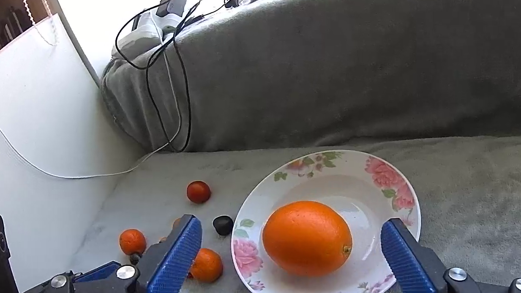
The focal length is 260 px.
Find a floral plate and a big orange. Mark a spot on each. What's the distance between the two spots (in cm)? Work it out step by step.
Floral plate: at (372, 166), depth: about 26.0 cm
Big orange: at (307, 238), depth: about 18.5 cm
Offset in the image plane: about 8.7 cm
Depth offset = 26.0 - 18.5 = 7.5 cm
Distance = sqrt(offset in the image plane^2 + depth offset^2) = sqrt(8.7^2 + 7.5^2) = 11.5 cm
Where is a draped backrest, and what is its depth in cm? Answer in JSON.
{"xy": [372, 65], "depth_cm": 27.6}
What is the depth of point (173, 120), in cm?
43.8
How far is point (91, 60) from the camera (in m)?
0.404
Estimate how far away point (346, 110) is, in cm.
32.9
